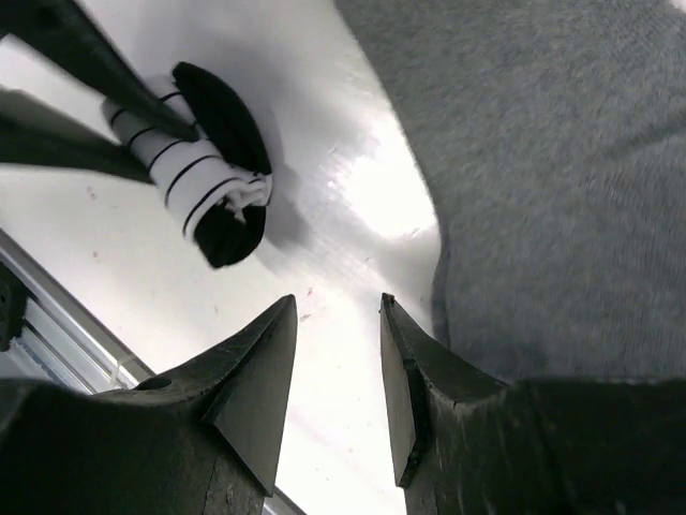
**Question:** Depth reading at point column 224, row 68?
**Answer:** about 19.9cm

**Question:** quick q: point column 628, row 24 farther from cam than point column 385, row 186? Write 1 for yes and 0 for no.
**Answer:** 0

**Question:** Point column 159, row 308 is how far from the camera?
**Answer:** about 25.8cm

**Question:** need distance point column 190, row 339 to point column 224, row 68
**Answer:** about 15.3cm

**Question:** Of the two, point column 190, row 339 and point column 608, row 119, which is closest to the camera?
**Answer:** point column 608, row 119

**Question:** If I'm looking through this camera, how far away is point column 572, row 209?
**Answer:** about 14.2cm

